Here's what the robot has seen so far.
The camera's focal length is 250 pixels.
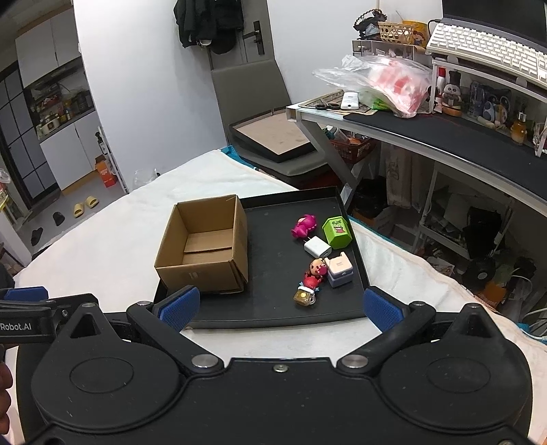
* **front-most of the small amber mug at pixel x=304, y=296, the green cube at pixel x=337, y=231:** the small amber mug
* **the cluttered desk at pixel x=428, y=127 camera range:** 43.7 centimeters
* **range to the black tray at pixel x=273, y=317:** 42.0 centimeters
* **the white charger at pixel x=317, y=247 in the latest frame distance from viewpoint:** 50.6 centimeters
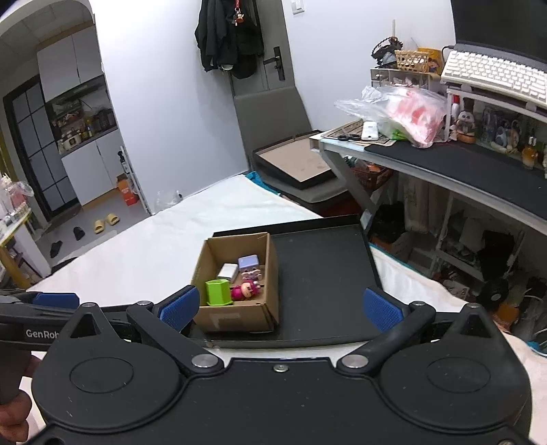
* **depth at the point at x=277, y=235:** 68.5 centimeters
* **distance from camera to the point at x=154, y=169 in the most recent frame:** 163.8 centimeters
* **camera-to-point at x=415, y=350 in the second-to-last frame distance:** 5.6 centimeters
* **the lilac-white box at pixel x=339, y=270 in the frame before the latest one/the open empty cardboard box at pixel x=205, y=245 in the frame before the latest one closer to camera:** the lilac-white box
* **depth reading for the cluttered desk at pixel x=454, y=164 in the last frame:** 42.8 centimeters
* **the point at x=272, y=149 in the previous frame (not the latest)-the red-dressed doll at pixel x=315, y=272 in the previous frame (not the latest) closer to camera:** the red-dressed doll at pixel x=315, y=272 in the previous frame (not the latest)
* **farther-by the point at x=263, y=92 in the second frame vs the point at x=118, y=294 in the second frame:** 51.5 centimeters
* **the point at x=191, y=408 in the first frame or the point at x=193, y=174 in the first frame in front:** the point at x=191, y=408 in the first frame
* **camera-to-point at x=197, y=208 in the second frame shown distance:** 90.3 centimeters
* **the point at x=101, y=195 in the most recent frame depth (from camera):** 237.7 centimeters
